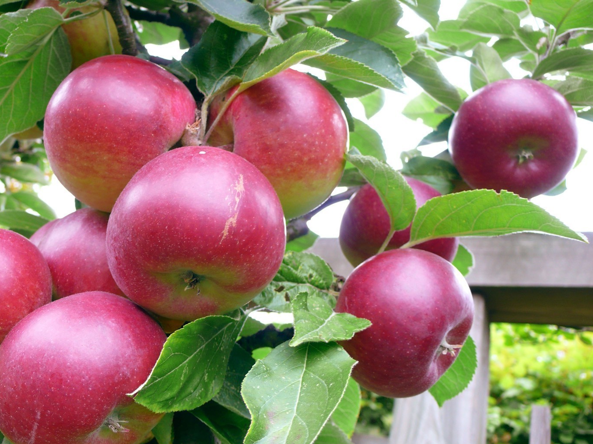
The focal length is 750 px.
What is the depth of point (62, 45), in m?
0.412
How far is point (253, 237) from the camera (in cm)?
30.5
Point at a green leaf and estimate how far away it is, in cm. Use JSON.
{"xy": [484, 217], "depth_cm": 36.1}
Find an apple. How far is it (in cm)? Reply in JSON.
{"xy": [195, 234], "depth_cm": 29.9}
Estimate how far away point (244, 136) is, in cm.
35.2
